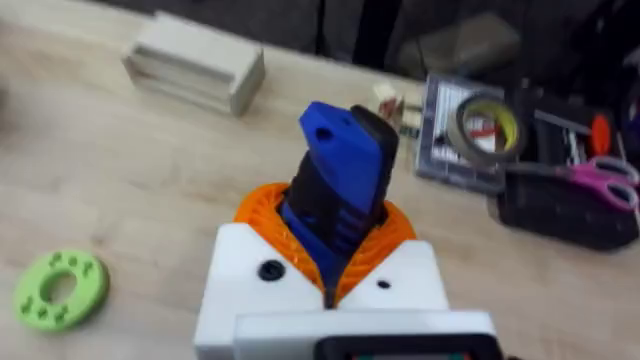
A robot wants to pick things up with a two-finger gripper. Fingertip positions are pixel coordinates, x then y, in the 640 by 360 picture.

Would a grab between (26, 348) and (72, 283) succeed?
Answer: Yes

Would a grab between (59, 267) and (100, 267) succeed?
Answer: No

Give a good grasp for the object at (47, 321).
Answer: [[31, 337], [68, 289]]

